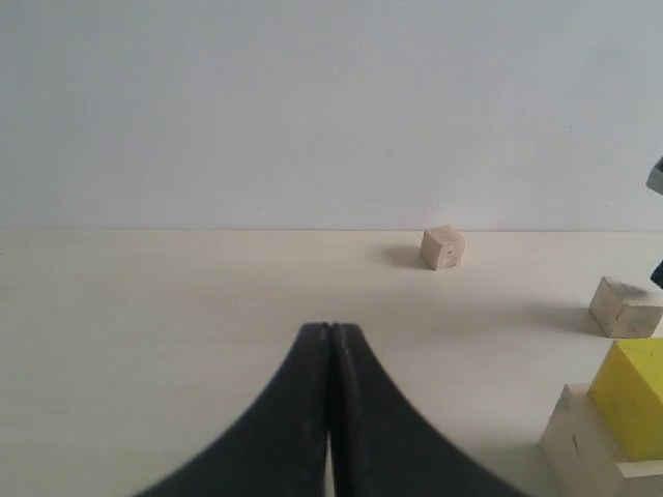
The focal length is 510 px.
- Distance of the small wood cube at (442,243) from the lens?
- 25.5 inches
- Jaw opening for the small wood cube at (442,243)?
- 2.1 inches
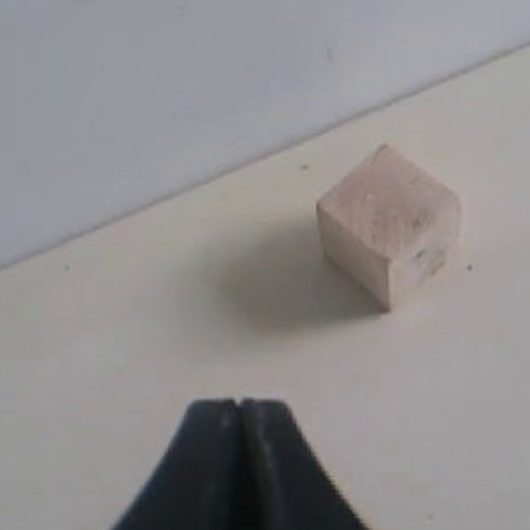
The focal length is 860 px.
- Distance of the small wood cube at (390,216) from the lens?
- 12.7 inches
